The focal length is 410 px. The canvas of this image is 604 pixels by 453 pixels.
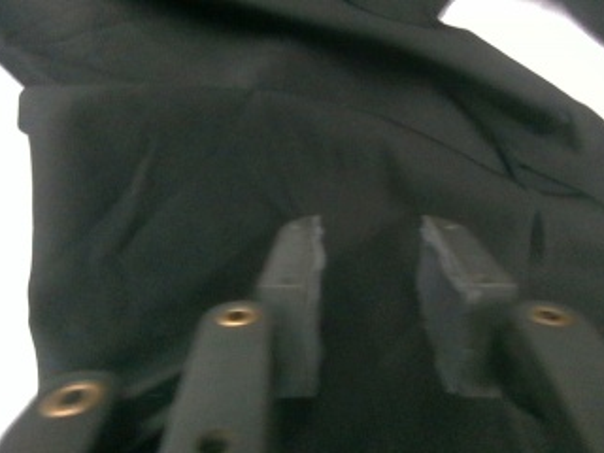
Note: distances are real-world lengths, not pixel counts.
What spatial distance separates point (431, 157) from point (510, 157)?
29 millimetres

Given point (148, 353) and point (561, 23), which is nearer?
point (148, 353)

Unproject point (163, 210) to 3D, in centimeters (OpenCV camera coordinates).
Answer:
(-3.3, -0.4, 10.2)

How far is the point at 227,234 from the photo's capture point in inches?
4.02

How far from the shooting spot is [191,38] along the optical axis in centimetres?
12.6

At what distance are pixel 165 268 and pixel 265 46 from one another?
0.249 ft

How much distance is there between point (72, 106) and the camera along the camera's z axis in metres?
0.106

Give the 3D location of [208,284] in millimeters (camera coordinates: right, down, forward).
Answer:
(-22, 14, 98)

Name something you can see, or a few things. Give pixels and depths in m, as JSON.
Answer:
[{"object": "dark cloth", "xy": [214, 161], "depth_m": 0.108}]

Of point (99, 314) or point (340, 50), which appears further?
point (340, 50)

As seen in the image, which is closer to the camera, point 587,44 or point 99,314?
point 99,314

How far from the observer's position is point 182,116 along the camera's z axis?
11.1 cm

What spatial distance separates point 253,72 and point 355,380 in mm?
91

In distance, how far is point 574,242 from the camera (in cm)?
11.7

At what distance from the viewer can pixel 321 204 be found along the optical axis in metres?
0.109

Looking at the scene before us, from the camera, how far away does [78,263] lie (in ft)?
0.312

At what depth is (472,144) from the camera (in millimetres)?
128

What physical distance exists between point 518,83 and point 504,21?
0.052 m
